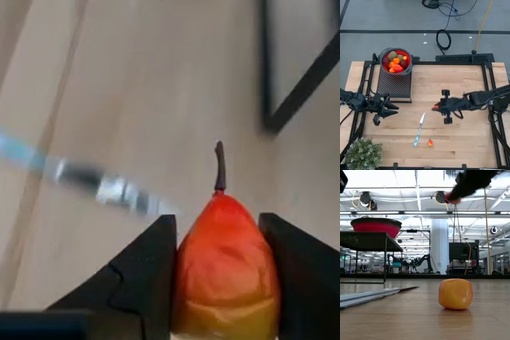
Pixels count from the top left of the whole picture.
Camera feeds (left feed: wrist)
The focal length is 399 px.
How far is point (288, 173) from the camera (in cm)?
34.1
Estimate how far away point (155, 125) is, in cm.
33.0
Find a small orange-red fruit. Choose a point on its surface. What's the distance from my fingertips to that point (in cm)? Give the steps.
Where the fingertips would meet: at (215, 230), depth ≈ 10.9 cm
Small orange-red fruit: at (223, 271), depth ≈ 8.6 cm
Forward = object depth - fingertip depth = 8.6 - 10.9 = -2.3 cm
Right of the fingertips ≈ 0.0 cm
Down from the fingertips ≈ 0.5 cm
Straight-line distance = √(forward² + right² + down²) = √((-2.3)² + 0.0² + 0.5²) = 2.4 cm
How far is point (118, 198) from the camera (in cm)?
29.5
